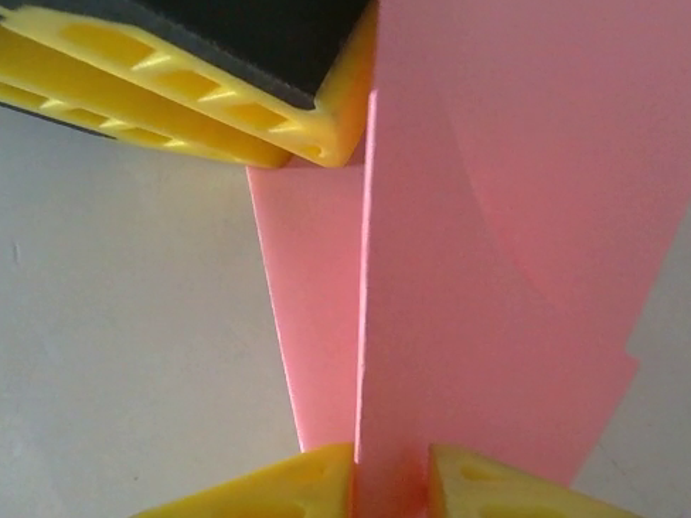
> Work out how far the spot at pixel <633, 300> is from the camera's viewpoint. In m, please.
0.111 metres
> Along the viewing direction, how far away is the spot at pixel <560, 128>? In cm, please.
12.4 centimetres
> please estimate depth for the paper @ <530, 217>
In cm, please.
11.7 centimetres
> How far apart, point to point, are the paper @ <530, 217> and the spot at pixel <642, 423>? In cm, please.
4.7 centimetres
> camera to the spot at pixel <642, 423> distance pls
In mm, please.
104 millimetres
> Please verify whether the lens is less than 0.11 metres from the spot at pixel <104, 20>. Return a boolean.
True
